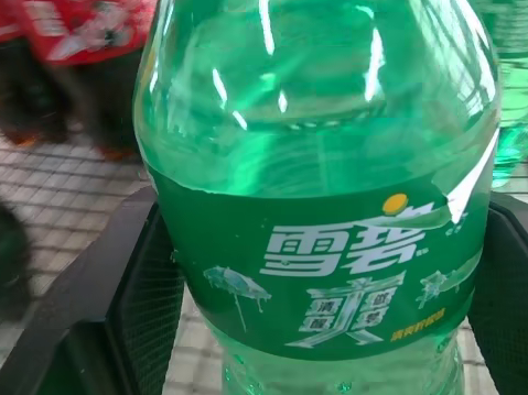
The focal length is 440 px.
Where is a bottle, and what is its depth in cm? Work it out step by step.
Pixel: (333, 264)
Edge pixels: (148, 170), (491, 170)
Apparent size = 491 - 148 = 343 px
True size ≈ 5.0 cm
Depth = focal length * true size / apparent size = 440 * 5.0 / 343 = 6.4 cm
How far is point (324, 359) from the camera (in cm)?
7.0
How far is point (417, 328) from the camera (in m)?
0.069
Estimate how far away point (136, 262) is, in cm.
6.6
